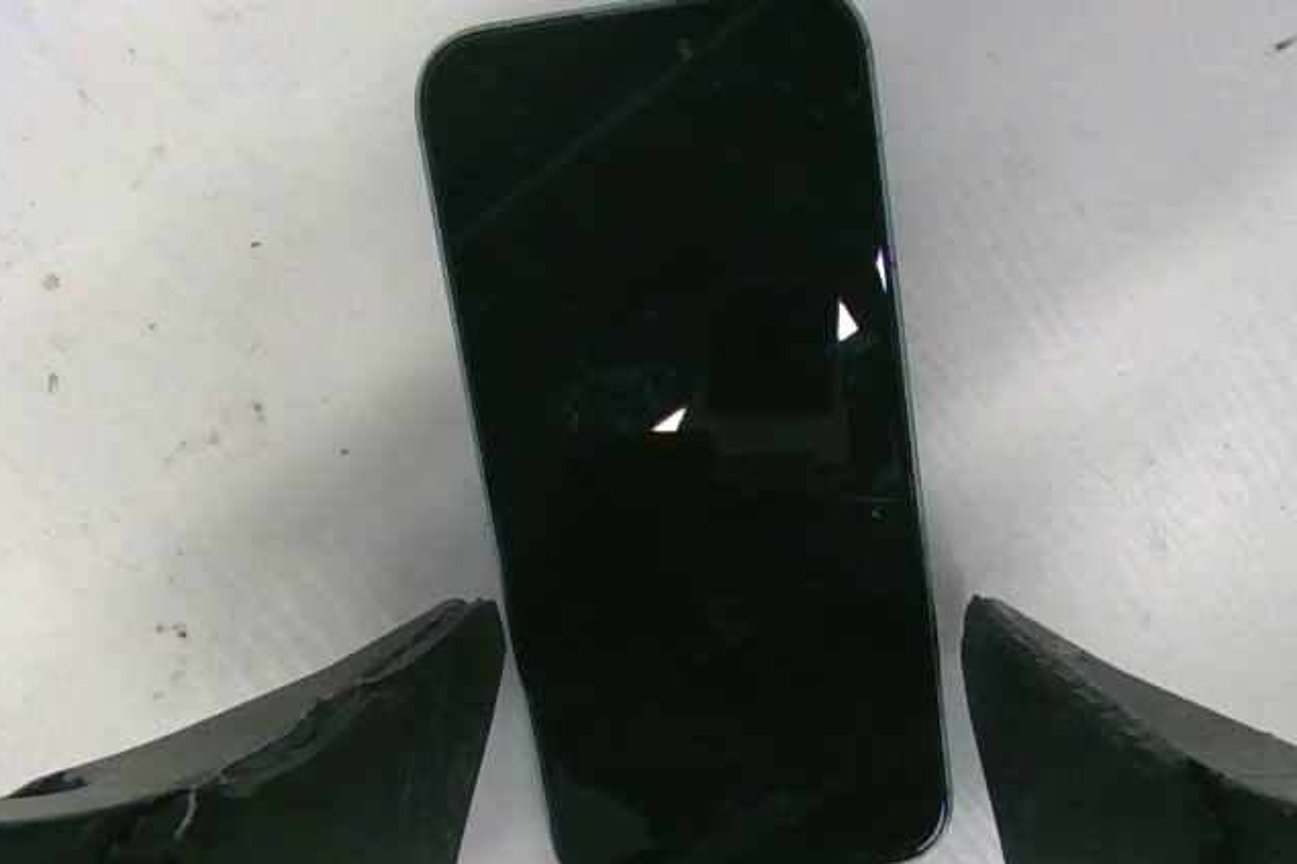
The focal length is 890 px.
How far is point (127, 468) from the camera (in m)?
0.151
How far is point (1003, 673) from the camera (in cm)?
12.7
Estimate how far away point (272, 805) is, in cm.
7.8
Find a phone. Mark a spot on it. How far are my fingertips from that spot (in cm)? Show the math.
Where the fingertips would meet: pixel (727, 608), depth ≈ 14.9 cm
Phone: pixel (656, 144), depth ≈ 13.8 cm
Forward = object depth - fingertip depth = 13.8 - 14.9 = -1.1 cm
Right of the fingertips ≈ -1.1 cm
Down from the fingertips ≈ -7.3 cm
Total distance = sqrt(forward^2 + right^2 + down^2) = sqrt((-1.1)^2 + (-1.1)^2 + (-7.3)^2) = 7.5 cm
